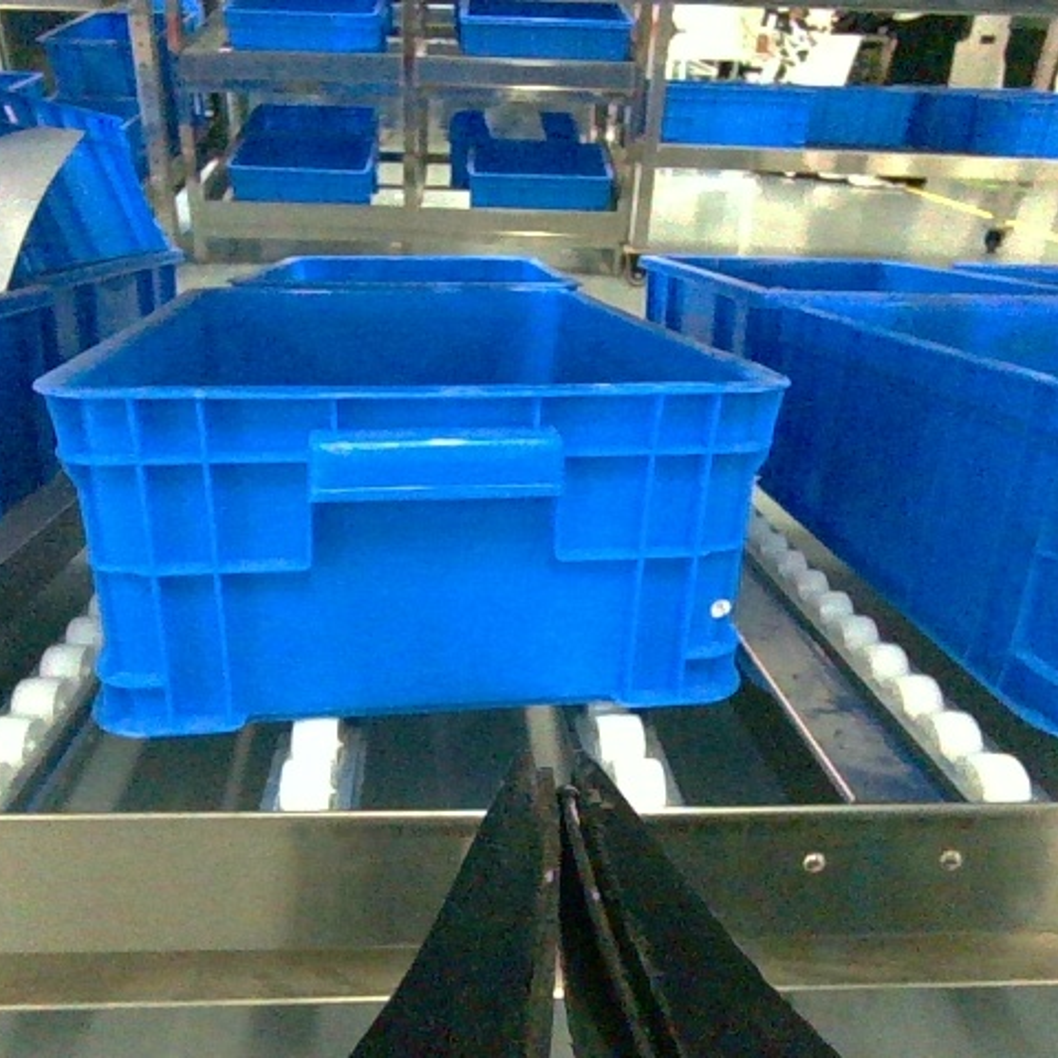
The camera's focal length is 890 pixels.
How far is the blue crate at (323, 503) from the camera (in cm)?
38.6
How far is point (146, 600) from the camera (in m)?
0.385
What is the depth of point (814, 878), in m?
0.355
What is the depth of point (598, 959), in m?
0.077
